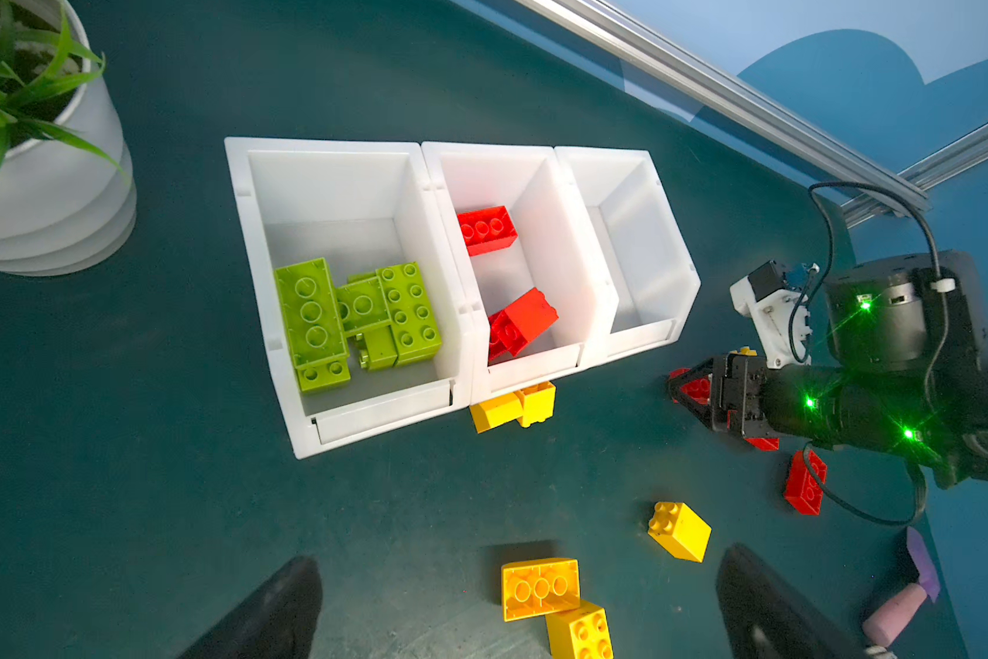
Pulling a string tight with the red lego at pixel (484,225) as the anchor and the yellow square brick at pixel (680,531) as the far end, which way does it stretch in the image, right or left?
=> Right
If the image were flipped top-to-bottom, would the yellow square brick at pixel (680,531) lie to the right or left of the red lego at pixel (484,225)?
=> Right
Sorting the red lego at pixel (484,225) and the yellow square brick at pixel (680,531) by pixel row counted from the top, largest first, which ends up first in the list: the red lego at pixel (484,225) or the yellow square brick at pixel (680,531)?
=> The yellow square brick
